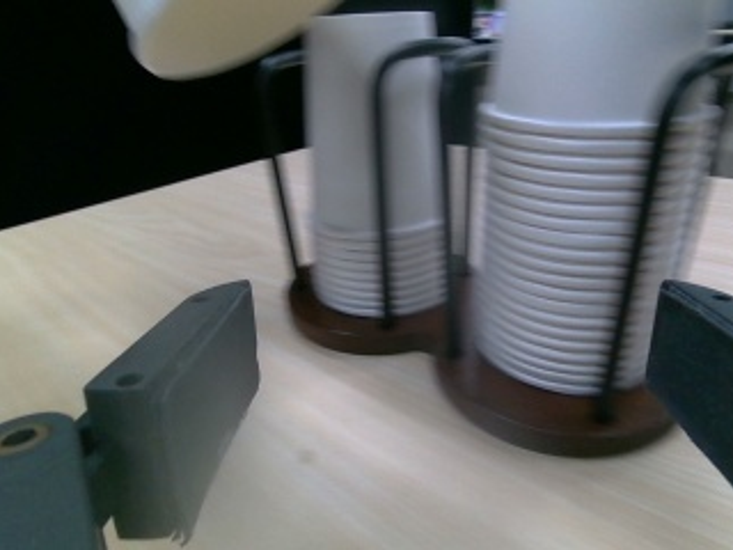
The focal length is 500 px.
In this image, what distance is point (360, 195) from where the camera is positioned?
0.718 feet

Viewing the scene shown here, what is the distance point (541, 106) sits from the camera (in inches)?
5.69

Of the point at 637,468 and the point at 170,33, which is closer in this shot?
the point at 170,33

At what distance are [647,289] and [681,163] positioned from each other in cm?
4.3

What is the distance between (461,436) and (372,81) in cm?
13.8

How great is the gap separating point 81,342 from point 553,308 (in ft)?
0.78

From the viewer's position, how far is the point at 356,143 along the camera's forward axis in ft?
0.69

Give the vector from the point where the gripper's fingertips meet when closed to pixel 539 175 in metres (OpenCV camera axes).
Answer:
(0.036, -0.038, 0.040)

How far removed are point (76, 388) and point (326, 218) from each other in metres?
0.14

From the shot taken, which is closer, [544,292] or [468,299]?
[544,292]

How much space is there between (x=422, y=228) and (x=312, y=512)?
0.12m

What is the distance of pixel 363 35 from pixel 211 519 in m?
0.18

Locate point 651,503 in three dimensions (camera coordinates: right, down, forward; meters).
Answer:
(0.090, 0.072, 0.149)

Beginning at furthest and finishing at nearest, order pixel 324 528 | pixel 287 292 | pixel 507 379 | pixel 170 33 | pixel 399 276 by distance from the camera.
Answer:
pixel 287 292
pixel 399 276
pixel 507 379
pixel 324 528
pixel 170 33

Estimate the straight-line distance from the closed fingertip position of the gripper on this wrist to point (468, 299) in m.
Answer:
0.14

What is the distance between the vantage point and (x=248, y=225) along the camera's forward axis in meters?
0.41

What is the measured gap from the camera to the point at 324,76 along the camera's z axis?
0.21m

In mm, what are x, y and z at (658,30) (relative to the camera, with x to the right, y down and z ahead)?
(80, -67, 128)

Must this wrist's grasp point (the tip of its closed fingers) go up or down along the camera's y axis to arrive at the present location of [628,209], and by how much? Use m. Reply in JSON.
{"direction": "up", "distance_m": 0.026}

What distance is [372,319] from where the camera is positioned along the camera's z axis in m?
0.24

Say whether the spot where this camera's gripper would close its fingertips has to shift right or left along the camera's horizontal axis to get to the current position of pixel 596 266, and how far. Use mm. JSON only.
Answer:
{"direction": "right", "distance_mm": 56}

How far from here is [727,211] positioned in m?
0.35

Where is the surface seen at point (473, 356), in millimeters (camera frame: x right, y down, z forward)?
(45, 34, 206)

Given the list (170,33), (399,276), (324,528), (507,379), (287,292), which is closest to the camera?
(170,33)

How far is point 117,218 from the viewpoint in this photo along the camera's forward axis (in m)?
0.45

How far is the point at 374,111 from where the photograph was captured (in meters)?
0.19
